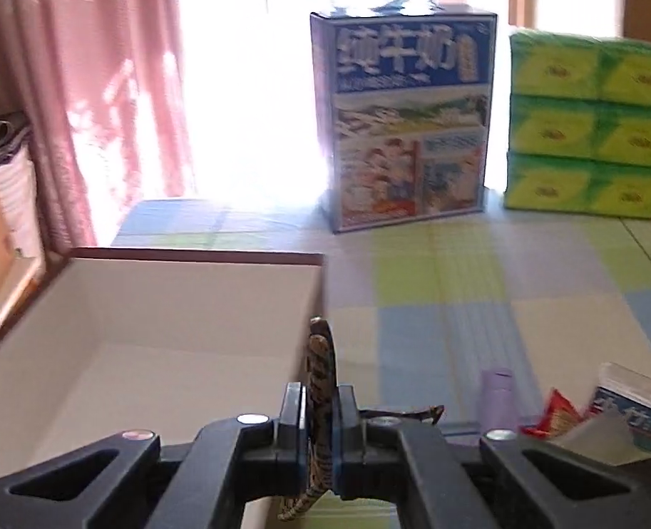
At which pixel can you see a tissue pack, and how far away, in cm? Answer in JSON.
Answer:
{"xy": [636, 407], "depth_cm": 36.4}

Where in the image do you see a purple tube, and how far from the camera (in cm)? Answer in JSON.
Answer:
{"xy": [497, 400], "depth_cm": 41.6}

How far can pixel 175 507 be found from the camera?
0.068 m

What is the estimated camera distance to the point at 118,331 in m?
0.510

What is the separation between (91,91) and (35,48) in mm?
236

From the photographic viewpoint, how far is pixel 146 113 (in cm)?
155.0

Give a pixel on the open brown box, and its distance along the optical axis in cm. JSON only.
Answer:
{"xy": [190, 257], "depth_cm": 45.7}

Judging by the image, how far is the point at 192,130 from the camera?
157.7 centimetres

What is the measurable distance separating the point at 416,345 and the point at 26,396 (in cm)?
36.6

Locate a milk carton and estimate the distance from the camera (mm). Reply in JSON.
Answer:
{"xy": [404, 125], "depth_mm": 638}

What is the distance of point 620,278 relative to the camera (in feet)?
1.909

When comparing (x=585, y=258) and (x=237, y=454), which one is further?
(x=585, y=258)

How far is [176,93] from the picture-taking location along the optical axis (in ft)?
4.914

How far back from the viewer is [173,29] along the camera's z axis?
1.399 metres

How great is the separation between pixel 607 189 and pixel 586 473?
0.722m

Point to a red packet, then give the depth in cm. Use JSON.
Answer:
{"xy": [557, 414], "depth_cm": 39.2}

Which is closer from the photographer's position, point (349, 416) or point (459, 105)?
point (349, 416)

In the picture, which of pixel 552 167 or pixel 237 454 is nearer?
pixel 237 454

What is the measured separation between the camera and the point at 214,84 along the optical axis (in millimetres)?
1592

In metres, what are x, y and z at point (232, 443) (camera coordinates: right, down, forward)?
(-0.017, 0.032, 0.090)

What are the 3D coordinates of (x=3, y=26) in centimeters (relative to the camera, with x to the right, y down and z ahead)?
(-98.8, -73.4, 129.6)

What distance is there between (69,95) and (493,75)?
1.343 meters
